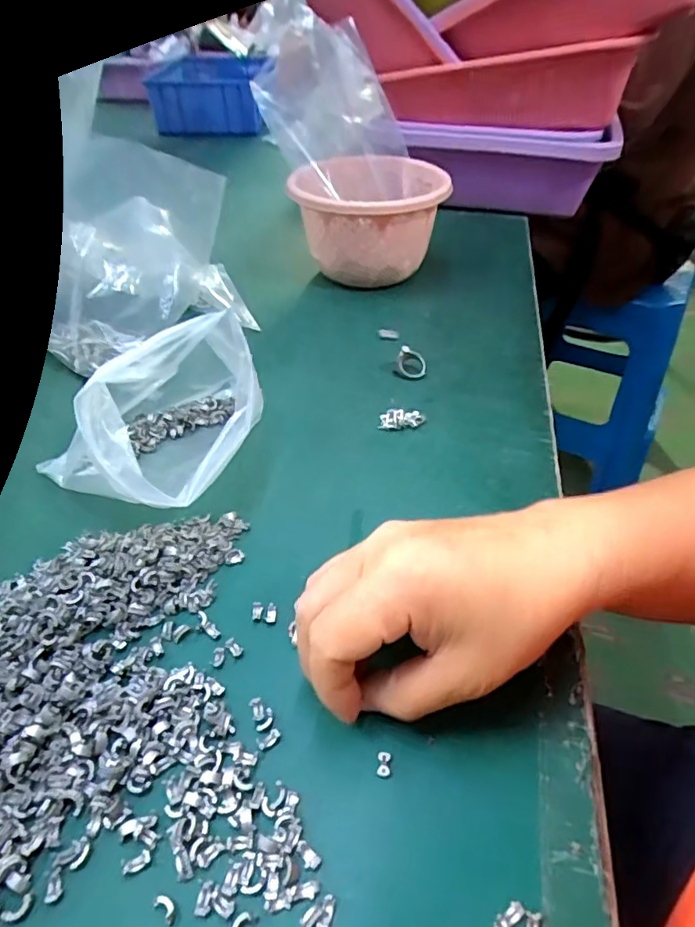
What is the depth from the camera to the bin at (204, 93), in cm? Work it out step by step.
Opposite edges: (147, 93), (252, 94)
Real size across the view ≈ 20.3 cm
Size in the image = sqrt((252 - 147)^2 + (94 - 93)^2) = 105 px
Focal length ≈ 550 px
Depth = focal length * real size / size in the image = 550 * 20.3 / 105 = 106.3 cm
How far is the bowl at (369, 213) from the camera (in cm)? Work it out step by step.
Opposite edges: (286, 189), (453, 189)
Real size across the view ≈ 16.2 cm
Size in the image = 453 - 286 = 167 px
Depth = focal length * real size / size in the image = 550 * 16.2 / 167 = 53.4 cm
